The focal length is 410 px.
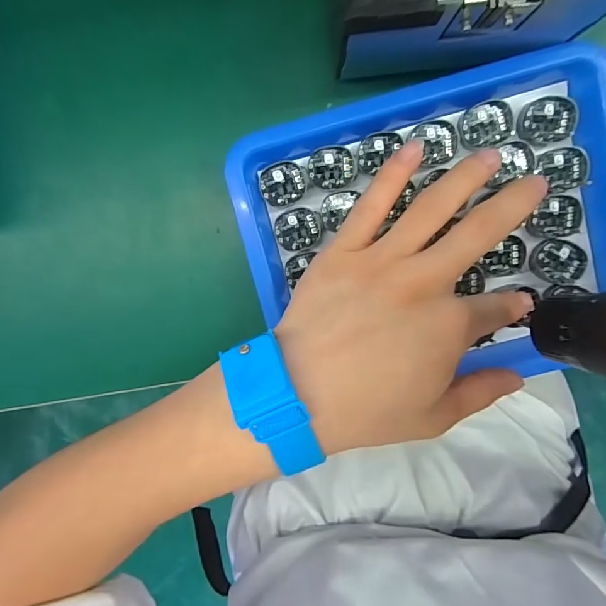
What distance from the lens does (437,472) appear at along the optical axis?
32.9 cm

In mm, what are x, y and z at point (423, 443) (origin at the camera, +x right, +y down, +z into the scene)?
(97, 113, 335)

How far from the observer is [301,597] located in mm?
255

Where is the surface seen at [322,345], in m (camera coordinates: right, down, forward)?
(0.009, 0.018, 0.182)

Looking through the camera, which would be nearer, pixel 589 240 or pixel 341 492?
pixel 589 240

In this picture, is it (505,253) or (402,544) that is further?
(402,544)

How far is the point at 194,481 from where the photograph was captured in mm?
194

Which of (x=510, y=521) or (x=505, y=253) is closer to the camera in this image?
(x=505, y=253)

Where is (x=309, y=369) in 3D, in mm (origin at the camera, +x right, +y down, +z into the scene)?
(3, 28, 178)

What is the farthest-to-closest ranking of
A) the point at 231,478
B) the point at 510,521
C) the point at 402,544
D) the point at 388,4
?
the point at 510,521 > the point at 402,544 > the point at 231,478 > the point at 388,4

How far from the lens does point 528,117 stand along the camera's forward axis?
0.23 meters

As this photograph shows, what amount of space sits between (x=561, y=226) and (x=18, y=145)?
33.1cm

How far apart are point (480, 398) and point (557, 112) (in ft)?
0.54

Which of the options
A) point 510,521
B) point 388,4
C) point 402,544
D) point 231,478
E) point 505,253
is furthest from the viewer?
point 510,521

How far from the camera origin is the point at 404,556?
26.4 centimetres

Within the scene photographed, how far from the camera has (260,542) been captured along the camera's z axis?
1.189 ft

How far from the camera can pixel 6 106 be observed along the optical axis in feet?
0.83

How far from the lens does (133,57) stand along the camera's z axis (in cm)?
25.8

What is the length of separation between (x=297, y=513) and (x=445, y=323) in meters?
0.24

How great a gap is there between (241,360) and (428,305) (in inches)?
3.27

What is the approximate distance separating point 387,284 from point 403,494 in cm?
20.6

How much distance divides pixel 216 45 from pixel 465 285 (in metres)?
0.21

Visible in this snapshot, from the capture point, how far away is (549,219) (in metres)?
0.24
